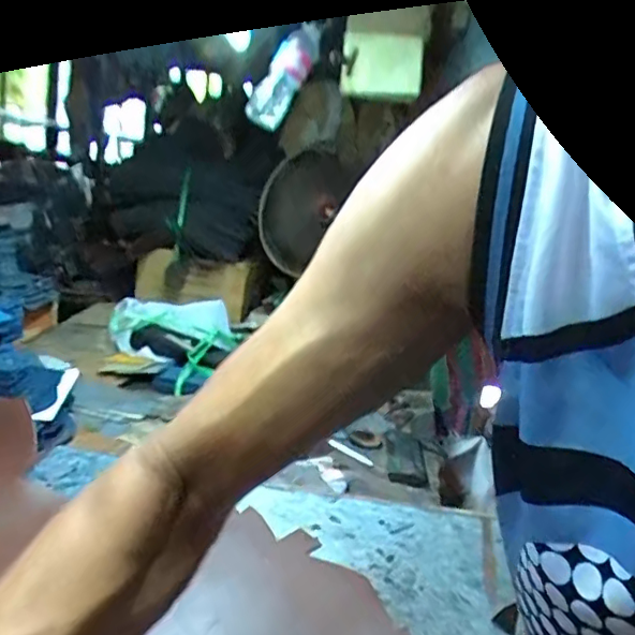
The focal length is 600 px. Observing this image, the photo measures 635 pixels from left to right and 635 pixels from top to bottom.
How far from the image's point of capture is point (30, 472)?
0.701m

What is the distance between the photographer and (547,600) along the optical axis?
0.884 feet

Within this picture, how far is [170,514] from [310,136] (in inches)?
51.33

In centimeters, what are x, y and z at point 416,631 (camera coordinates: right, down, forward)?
(8.7, 27.4, 52.8)

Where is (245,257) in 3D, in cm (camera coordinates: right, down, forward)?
(-17.3, -14.2, 144.3)

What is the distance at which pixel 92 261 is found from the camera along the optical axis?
1727 mm

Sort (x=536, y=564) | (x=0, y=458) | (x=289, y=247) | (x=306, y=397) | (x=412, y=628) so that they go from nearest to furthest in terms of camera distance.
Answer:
(x=536, y=564), (x=306, y=397), (x=412, y=628), (x=0, y=458), (x=289, y=247)

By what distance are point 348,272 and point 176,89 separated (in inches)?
62.41

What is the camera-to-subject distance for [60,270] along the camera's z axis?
1584 mm

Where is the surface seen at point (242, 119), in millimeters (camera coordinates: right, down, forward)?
(-240, -636, 1943)

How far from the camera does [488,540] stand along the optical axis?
0.660 metres

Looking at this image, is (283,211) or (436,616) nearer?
(436,616)

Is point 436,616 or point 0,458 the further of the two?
point 0,458

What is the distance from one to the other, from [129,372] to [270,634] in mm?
710

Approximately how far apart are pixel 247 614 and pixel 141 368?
69.4cm

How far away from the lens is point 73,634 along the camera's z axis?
10.90 inches

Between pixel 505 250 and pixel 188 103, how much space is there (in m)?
1.587

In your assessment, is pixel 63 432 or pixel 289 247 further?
pixel 289 247

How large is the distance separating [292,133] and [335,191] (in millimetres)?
273

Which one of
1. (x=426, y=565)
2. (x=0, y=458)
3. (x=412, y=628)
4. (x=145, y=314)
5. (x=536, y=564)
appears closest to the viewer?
(x=536, y=564)

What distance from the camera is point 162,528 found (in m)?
0.315

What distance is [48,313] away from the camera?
4.443 feet

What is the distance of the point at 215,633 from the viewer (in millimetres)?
502
